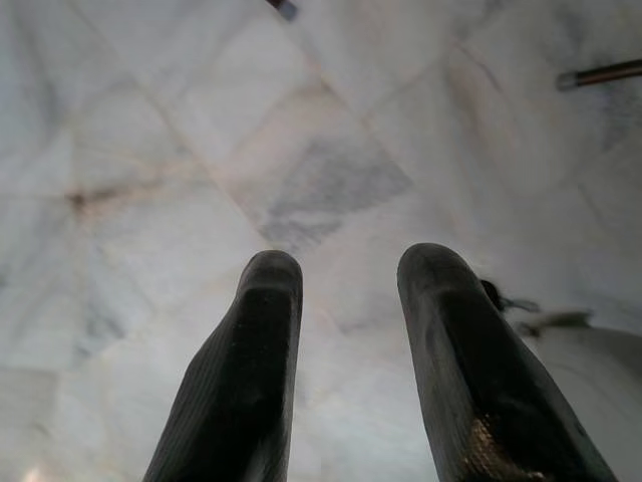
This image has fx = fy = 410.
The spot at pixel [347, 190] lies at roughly 66.2 cm from the camera.
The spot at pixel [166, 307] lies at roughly 70.2 cm from the camera.
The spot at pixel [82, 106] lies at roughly 78.2 cm from the camera.
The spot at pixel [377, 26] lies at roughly 66.0 cm from the camera.
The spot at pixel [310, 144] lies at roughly 67.0 cm from the camera.
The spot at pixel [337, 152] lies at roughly 66.5 cm from the camera.
